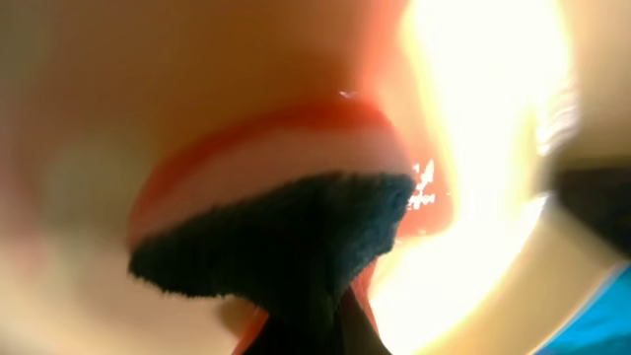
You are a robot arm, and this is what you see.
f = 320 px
> depth of the spot at [287, 248]
(in centimetres)
7.5 cm
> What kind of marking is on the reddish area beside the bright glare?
There are small, squiggly white marks on it.
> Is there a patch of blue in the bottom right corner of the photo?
Yes, a patch of bright blue shows in that corner.
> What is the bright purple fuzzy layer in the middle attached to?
The fuzzy layer in the middle is dark green, not bright purple, and it borders a pinkish-red layer.
